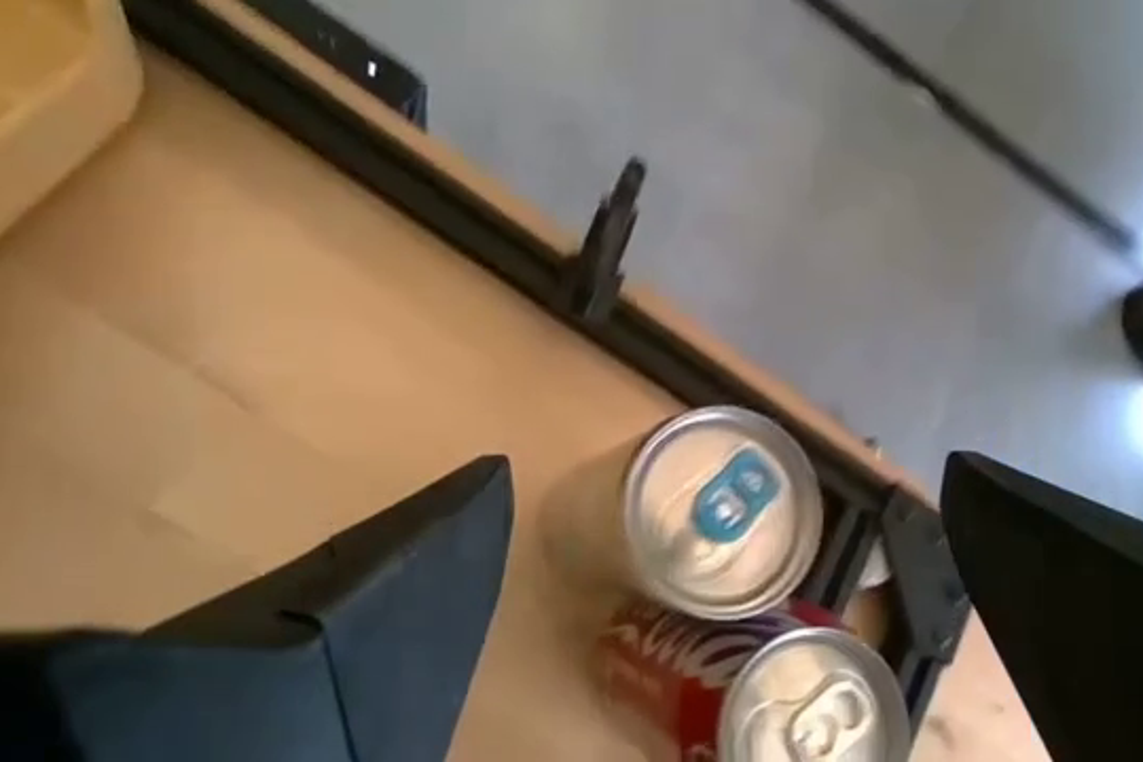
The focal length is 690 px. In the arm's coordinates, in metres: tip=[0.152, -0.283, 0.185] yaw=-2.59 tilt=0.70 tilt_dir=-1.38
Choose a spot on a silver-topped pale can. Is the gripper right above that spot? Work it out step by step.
Silver-topped pale can: pixel (720, 509)
Spot straight below the gripper: (631, 529)
Offset right in the picture: about 0.023 m
Offset up in the picture: about 0.006 m
Picture right, in the arm's axes = (cos(yaw), sin(yaw)) = (cos(-2.59), sin(-2.59)) = (-0.852, -0.524)
Picture up, in the arm's axes = (-sin(yaw), cos(yaw)) = (0.524, -0.852)
Move = offset right * picture right + offset up * picture up = 0.023 * (-0.852, -0.524) + 0.006 * (0.524, -0.852) = (-0.016, -0.017) m
Target = tip + move = (0.152, -0.283) + (-0.016, -0.017) = (0.136, -0.300) m
Distance to move = sqrt((-0.016)^2 + (-0.017)^2) = 0.023 m
Lined up (within 0.02 m)? 0.023 >= 0.02, so no
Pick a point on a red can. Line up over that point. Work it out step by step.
Red can: pixel (809, 710)
Spot straight below the gripper: (631, 529)
Offset right in the picture: about 0.050 m
Offset up in the picture: about -0.045 m
Picture right, in the arm's axes = (cos(yaw), sin(yaw)) = (cos(-2.59), sin(-2.59)) = (-0.852, -0.524)
Picture up, in the arm's axes = (-sin(yaw), cos(yaw)) = (0.524, -0.852)
Move = offset right * picture right + offset up * picture up = 0.050 * (-0.852, -0.524) + (-0.045) * (0.524, -0.852) = (-0.066, 0.012) m
Target = tip + move = (0.152, -0.283) + (-0.066, 0.012) = (0.086, -0.271) m
Distance to move = sqrt((-0.066)^2 + 0.012^2) = 0.067 m
Lined up before moving (within 0.02 m)? 0.067 >= 0.02, so no
